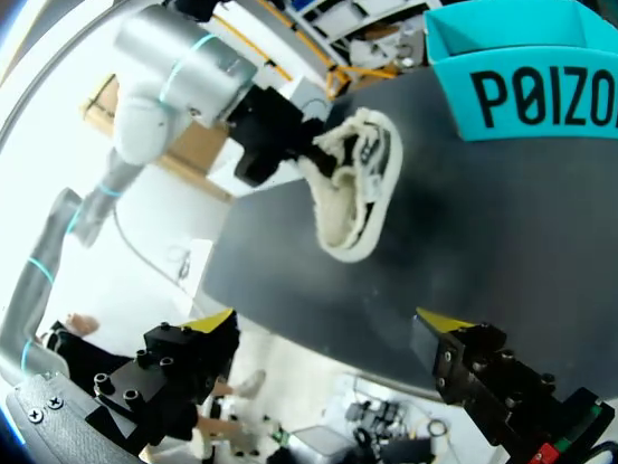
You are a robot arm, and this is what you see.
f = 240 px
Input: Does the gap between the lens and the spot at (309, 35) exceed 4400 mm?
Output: No
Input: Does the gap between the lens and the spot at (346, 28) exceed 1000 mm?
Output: Yes
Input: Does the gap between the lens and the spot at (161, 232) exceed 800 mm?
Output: Yes
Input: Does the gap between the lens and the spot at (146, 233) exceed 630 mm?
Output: Yes
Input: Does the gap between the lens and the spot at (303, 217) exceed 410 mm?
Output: Yes
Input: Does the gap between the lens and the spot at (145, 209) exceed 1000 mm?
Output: Yes
